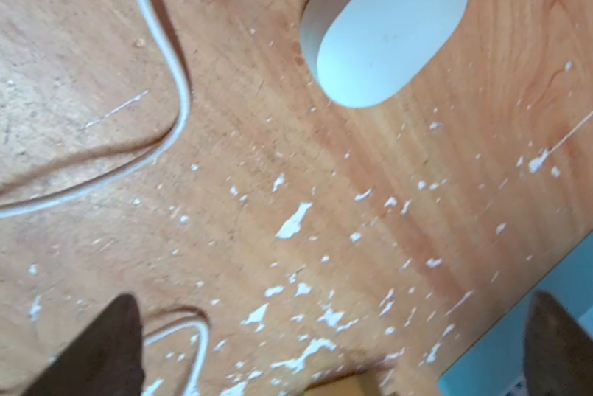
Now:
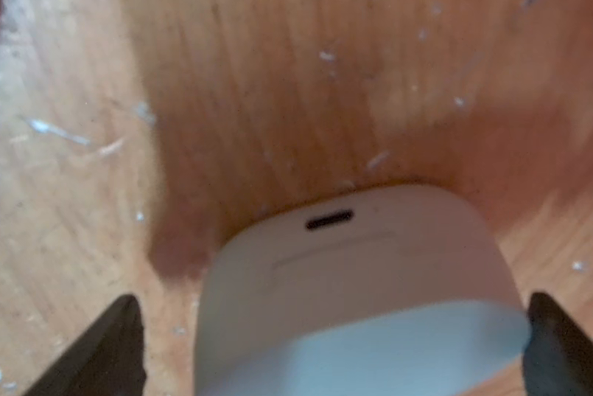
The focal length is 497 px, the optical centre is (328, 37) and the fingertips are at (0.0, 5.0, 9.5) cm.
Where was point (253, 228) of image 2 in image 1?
[308, 4]
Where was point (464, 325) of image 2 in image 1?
out of view
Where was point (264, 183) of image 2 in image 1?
out of view
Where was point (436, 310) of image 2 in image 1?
out of view
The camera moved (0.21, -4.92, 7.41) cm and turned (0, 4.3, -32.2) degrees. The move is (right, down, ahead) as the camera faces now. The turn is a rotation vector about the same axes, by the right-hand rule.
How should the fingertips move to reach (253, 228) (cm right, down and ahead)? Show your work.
Same point in image 1: (308, 4)
Lens distortion: small
Corrected for the turn = (308, 4) rotated by (0, -4.3, 32.2) degrees = (293, -12)
Parallax in y = -12 - 228 = -240 px
Pixels from centre = -12 - 37 = -49 px
Depth = (focal length · move down - pixels from centre · move ahead) / parallax = (497 · (-4.92) - (-49) · 7.41) / (-240) = (-2445.24 - (-363.09)) / (-240) = -2082.15 / (-240) = 8.7 cm
Right of the camera ≈ -1.3 cm
Down from the camera ≈ 3.1 cm
From the fingertips = (right, down, depth) - fingertips = (-1.3, 3.1, 8.7) - (0.0, 5.0, 9.5) = (-1.3, -1.9, -0.8) cm
Between the fingers? no
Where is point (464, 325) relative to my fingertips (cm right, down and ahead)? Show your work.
Same point in image 1: out of view, so can't triangulate
Estimated depth ≈ 7.8 cm
Right of the camera ≈ 2.1 cm
Down from the camera ≈ 4.3 cm
From the fingertips = (right, down, depth) - fingertips = (2.1, 4.3, 7.8) - (0.0, 5.0, 9.5) = (2.1, -0.7, -1.7) cm
Between the fingers? maybe
